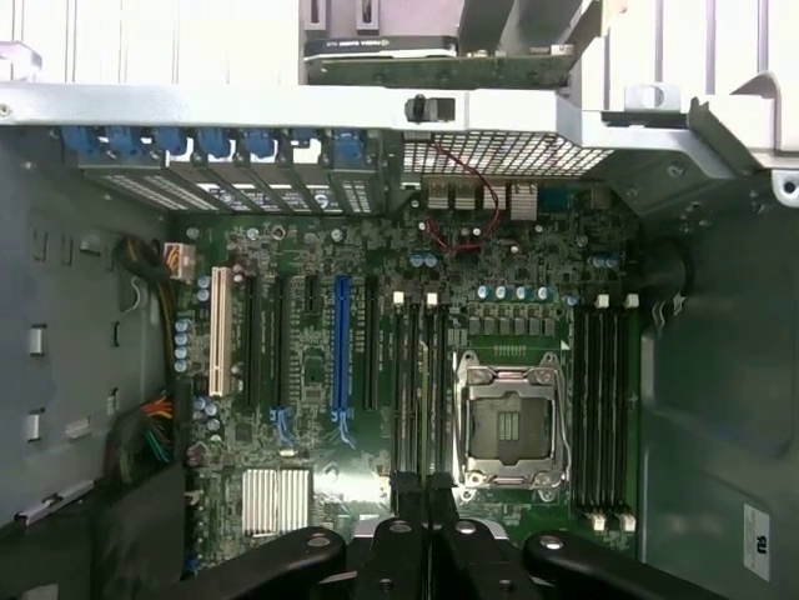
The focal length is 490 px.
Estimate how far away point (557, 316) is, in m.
0.341
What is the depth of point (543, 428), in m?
0.337
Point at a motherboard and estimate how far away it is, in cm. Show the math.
Position in the image: (353, 350)
Edge pixels: (191, 381), (638, 369)
Span in pixels = √((638 − 191)² + (381 − 369)²) = 447 px
Real span ≈ 30.8 cm
Distance from the camera = focal length × real span ÷ span in pixels = 490 × 30.8 ÷ 447 = 33.8 cm
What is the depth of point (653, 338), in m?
0.331
